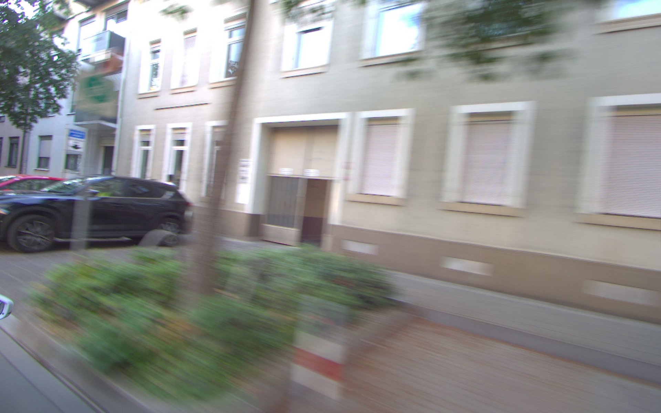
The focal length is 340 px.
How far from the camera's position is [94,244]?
330 inches

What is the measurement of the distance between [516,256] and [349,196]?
4.06 metres

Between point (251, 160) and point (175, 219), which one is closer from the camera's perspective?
point (175, 219)

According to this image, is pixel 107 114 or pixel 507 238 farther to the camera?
pixel 507 238

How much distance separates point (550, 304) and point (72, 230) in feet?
31.3

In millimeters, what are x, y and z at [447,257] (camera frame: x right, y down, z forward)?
(2560, 895, 7543)

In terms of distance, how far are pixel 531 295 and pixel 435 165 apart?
128 inches

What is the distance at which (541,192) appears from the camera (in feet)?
22.0

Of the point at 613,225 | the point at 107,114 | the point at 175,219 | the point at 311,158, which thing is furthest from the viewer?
the point at 311,158

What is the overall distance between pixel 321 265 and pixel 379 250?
369 centimetres

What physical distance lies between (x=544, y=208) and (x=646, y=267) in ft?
5.85

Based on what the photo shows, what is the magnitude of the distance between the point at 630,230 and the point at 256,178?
928cm

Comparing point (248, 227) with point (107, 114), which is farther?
point (248, 227)

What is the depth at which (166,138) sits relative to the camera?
13.5 metres

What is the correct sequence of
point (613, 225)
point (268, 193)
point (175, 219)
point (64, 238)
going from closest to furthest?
1. point (613, 225)
2. point (64, 238)
3. point (175, 219)
4. point (268, 193)

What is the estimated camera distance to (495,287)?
276 inches

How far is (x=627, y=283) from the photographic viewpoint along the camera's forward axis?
5.94m

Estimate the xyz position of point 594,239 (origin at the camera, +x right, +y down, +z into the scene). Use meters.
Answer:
(4.83, 0.42, 6.25)

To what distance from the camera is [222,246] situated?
316cm

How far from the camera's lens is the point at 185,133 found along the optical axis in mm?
13168

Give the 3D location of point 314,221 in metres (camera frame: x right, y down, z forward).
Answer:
(-0.72, 0.24, 13.99)

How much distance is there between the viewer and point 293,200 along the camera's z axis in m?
10.8

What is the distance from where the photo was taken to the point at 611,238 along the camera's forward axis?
241 inches
